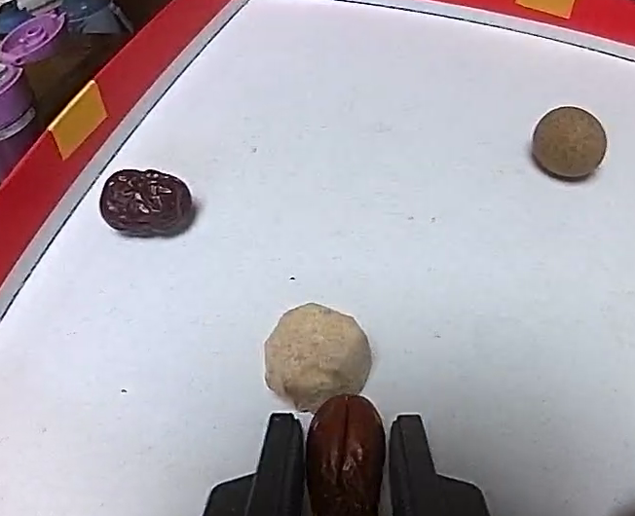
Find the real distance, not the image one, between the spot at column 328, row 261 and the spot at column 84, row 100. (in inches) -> Approximately 3.6 inches.
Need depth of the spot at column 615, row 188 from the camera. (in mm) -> Its depth is about 174 millimeters.
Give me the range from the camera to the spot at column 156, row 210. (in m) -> About 0.159 meters.
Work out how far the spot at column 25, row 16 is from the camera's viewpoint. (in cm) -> It's about 132.6 centimeters away.
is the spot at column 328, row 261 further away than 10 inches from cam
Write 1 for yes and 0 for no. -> 0
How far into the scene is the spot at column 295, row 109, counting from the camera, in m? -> I'd say 0.202 meters.
